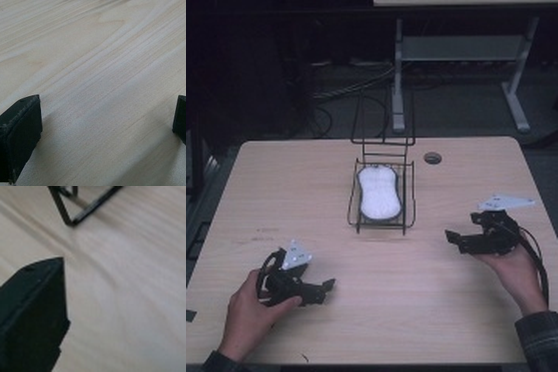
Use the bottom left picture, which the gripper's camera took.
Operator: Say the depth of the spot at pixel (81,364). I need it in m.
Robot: 0.176 metres.
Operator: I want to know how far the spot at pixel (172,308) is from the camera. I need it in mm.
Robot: 179 millimetres.
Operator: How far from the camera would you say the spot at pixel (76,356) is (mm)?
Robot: 179 millimetres.
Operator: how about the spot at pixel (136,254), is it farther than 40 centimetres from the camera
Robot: No.
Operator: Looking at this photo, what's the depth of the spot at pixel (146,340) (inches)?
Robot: 6.9 inches.
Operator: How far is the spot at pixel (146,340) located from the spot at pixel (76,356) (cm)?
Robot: 3.5 centimetres.
